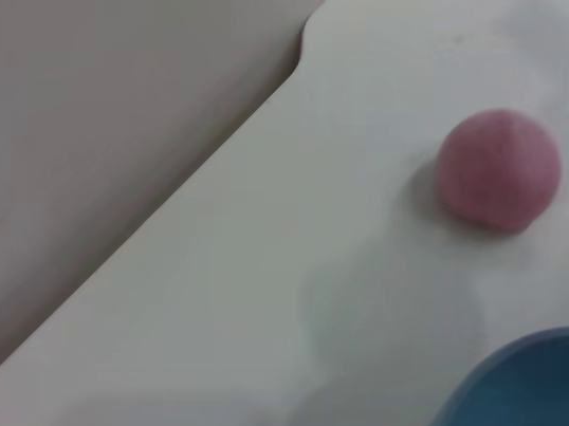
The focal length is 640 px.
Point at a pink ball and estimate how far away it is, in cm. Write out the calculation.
Position in the image: (499, 164)
Endpoints: (481, 222), (517, 112)
Span in pixels = √((517 - 481)² + (222 - 112)²) = 116 px
True span ≈ 6.1 cm
Distance = focal length × true span / span in pixels = 640 × 6.1 / 116 = 33.7 cm
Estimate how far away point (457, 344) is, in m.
0.33
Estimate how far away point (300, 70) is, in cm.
45.0
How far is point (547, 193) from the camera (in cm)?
34.0
